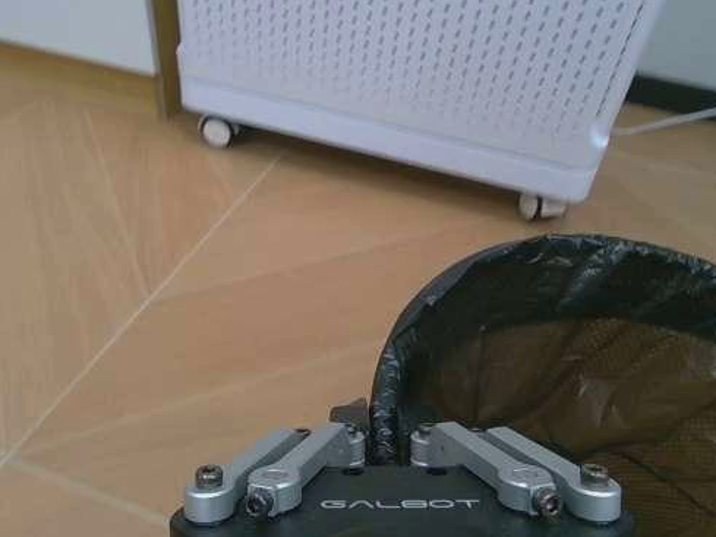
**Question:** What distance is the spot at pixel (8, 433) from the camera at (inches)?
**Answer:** 18.5in

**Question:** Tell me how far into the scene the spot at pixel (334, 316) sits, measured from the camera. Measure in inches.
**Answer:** 24.2in

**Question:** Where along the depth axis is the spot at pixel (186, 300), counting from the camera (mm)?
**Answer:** 609mm

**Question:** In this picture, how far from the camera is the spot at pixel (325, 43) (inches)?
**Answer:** 27.4in

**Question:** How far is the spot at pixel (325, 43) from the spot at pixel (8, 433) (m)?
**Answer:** 0.531m

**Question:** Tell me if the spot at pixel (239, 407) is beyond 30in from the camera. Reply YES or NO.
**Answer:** NO

